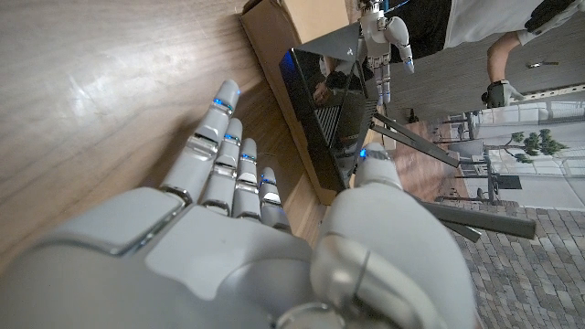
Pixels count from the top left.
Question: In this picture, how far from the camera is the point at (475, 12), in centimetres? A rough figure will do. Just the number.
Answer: 94

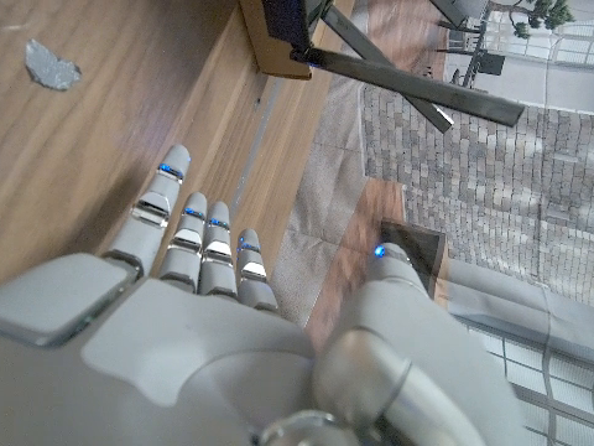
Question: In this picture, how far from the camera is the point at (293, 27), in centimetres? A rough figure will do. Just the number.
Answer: 17

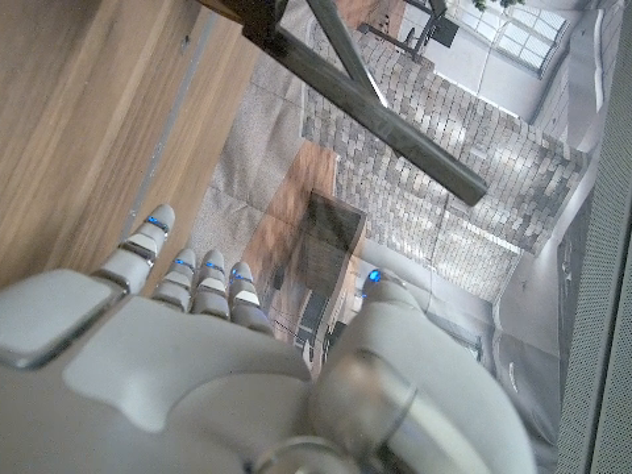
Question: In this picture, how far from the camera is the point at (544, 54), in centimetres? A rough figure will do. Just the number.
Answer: 83

